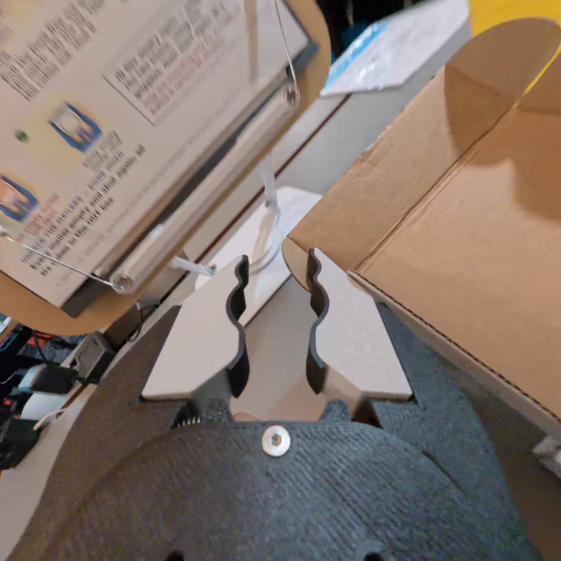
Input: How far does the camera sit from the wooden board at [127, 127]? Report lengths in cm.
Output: 16.4
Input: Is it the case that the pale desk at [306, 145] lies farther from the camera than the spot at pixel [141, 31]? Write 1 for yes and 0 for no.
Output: 1
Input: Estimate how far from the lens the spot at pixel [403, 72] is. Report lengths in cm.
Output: 37.3
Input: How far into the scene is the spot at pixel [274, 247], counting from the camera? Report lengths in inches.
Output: 12.4
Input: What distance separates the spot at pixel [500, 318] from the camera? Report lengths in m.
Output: 0.103
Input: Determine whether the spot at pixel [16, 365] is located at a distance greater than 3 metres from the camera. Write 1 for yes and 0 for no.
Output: 0
